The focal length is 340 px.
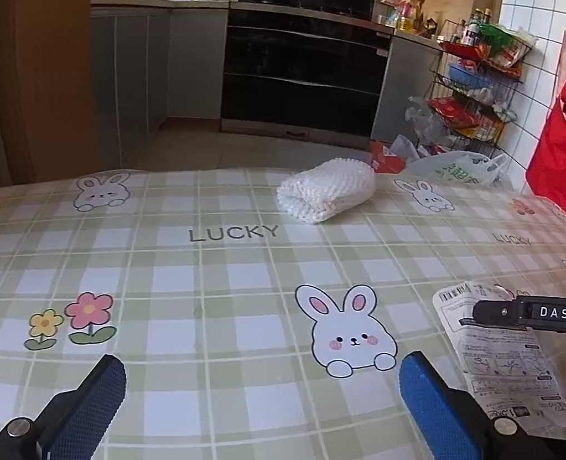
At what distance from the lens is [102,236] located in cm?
30.9

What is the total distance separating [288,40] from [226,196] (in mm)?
1633

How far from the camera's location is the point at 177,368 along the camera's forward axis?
208 millimetres

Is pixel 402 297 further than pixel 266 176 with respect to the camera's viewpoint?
No

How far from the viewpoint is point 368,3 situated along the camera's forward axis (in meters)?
1.898

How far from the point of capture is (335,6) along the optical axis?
189.9cm

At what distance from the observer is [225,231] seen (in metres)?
0.345

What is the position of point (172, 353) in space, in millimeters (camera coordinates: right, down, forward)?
(-77, 86, 217)

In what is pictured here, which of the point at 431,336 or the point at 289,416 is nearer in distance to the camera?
the point at 289,416

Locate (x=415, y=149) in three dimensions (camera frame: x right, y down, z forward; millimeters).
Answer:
(635, -391, 1521)

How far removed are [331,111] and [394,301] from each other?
182.9cm

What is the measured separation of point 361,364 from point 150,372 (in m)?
0.151

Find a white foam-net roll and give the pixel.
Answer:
[326,189]

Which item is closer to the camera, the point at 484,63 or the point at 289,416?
the point at 289,416

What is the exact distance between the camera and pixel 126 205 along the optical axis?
0.361 metres

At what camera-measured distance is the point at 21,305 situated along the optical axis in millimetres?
220

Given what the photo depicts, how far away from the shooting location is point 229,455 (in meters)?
0.165

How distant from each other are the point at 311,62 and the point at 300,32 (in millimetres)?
187
